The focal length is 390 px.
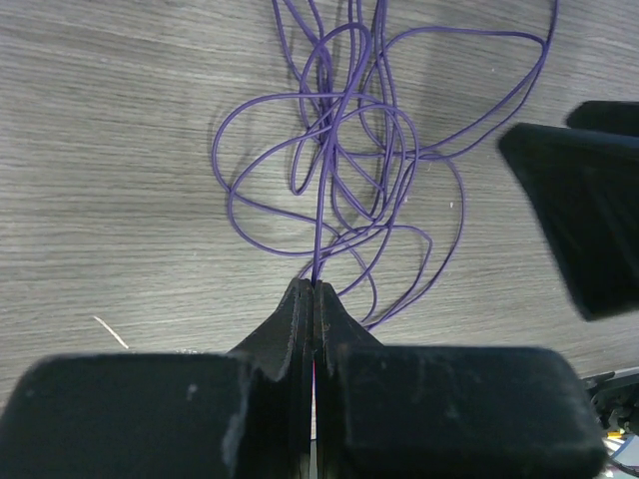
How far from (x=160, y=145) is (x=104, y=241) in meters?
0.05

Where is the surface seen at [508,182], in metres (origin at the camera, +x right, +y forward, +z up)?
(0.121, 0.251, 0.038)

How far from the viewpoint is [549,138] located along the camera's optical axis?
5.58 inches

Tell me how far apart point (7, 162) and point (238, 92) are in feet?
0.31

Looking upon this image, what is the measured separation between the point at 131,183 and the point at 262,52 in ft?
0.26

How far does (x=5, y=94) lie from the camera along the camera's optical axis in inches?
5.52

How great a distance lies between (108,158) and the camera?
0.16 m

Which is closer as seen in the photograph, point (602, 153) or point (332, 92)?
point (602, 153)

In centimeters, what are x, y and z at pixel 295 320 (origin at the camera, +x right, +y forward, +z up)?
(-0.6, 9.8, -2.0)

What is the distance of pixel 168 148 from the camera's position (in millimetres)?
167

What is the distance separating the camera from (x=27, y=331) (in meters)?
0.17

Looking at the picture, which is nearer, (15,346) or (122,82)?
(122,82)

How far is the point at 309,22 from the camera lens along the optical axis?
17.0cm

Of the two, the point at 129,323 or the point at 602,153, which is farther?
the point at 129,323

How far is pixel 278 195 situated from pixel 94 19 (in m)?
0.10

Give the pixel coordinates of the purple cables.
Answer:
(319,200)

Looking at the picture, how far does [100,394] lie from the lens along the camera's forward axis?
0.104 ft

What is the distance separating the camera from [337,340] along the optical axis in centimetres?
8.6

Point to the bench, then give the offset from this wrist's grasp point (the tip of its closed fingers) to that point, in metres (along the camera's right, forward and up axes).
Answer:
(100, 150), offset (-0.086, 0.009, 0.055)
